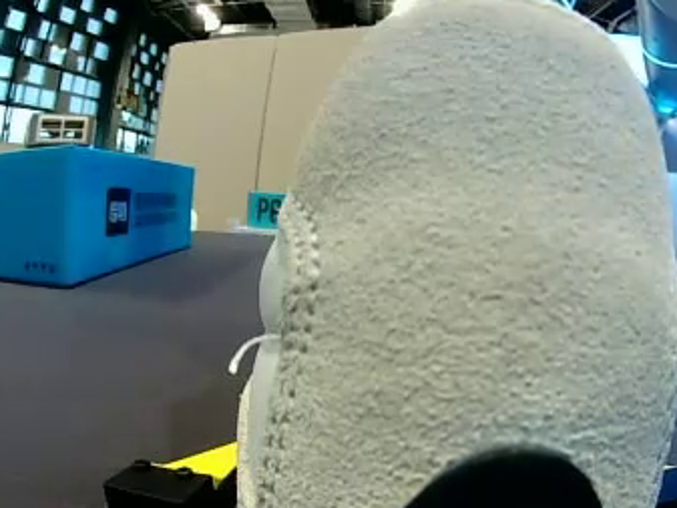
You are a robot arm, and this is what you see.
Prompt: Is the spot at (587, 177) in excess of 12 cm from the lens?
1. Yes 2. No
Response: 2. No

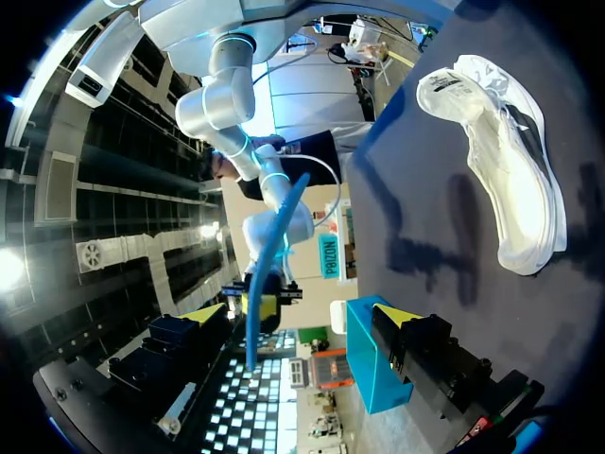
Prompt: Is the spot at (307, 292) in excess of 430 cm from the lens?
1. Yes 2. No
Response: 2. No

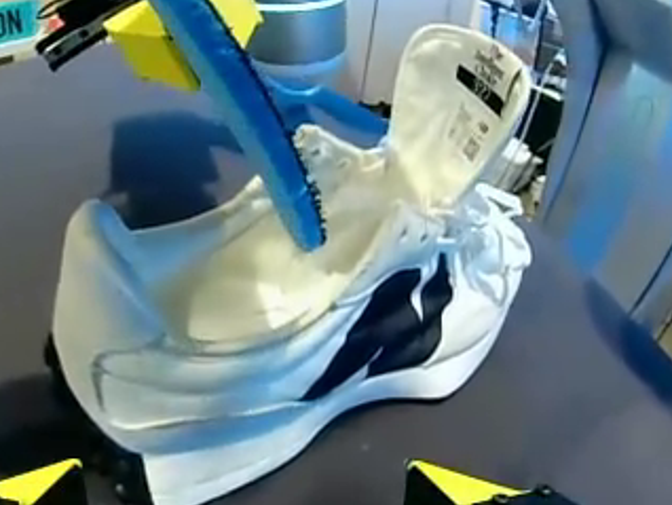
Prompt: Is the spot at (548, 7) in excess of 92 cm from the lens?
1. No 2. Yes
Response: 2. Yes

